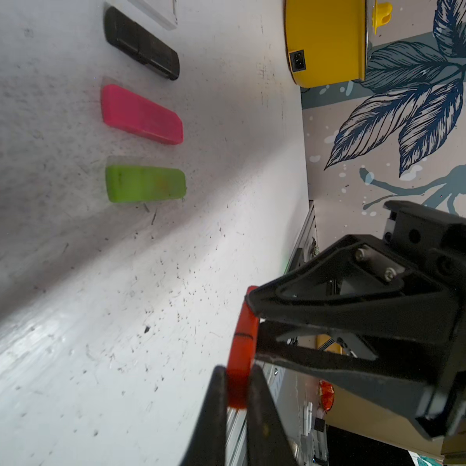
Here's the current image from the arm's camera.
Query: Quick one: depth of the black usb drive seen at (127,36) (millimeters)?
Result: About 137 mm.
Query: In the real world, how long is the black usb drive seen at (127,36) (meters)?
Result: About 0.050 m.
